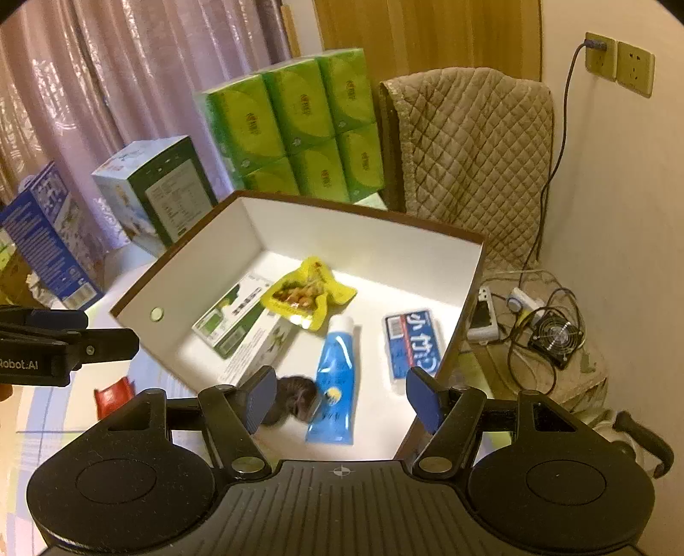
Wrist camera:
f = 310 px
**From the camera, how far is the point at (410,50)? No need to be exact.**
45 cm

**Checking: how far is the point at (423,94) from my camera right now? No need to be exact.**
48 cm

**Work out how far the point at (134,382) is from the camera's viewpoint. No need to be exact.**
37 cm

**Give me the depth of the point at (318,82). No need to be exact.**
38 cm

